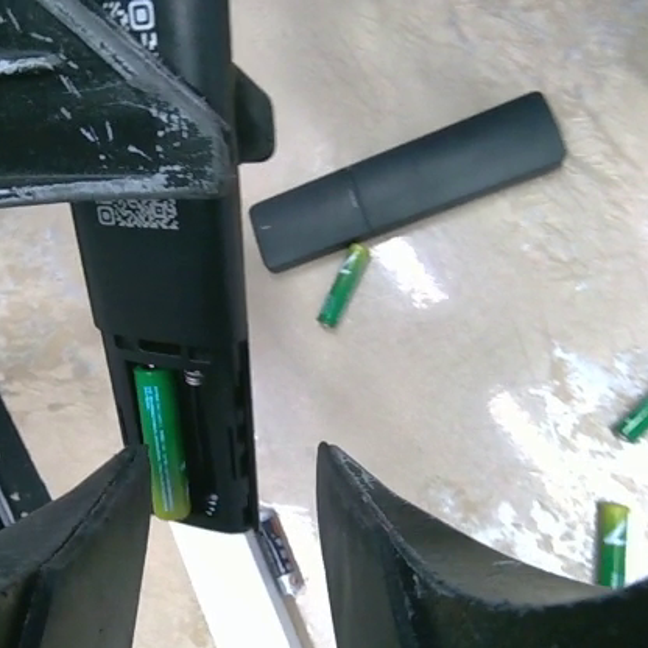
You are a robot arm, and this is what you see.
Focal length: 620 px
### Find the depth of the battery at <153, 382>.
14.8 cm

### Could you tell me how far to the left or right the battery at <153, 382> is from the fingers?
1.9 cm left

